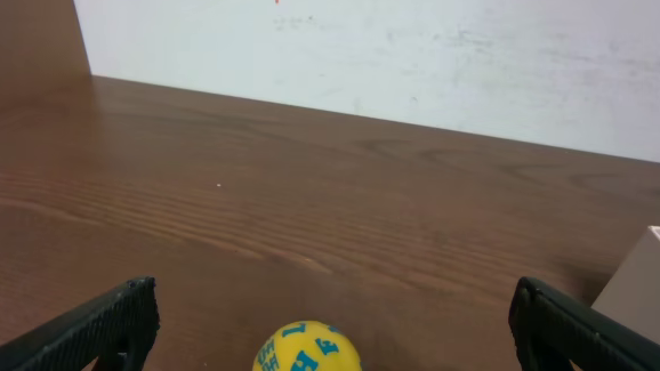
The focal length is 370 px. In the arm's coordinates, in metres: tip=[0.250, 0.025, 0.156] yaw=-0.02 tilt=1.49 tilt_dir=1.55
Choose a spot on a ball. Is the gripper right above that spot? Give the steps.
Ball: at (307, 347)
Spot straight below the gripper: below the picture
Error right in the picture ≈ 0.000 m
Error up in the picture ≈ 0.053 m
Picture right, in the arm's axes = (cos(yaw), sin(yaw)) = (cos(-0.02), sin(-0.02)) = (1.000, -0.020)
Picture up, in the arm's axes = (-sin(yaw), cos(yaw)) = (0.020, 1.000)
Move = error right × picture right + error up × picture up = 0.000 × (1.000, -0.020) + 0.053 × (0.020, 1.000) = (0.001, 0.053) m
Target = tip + move = (0.250, 0.025) + (0.001, 0.053) = (0.251, 0.078) m
Distance to move = √(0.001² + 0.053²) = 0.053 m
Lined up (within 0.02 m)? 0.053 ≥ 0.02, so no
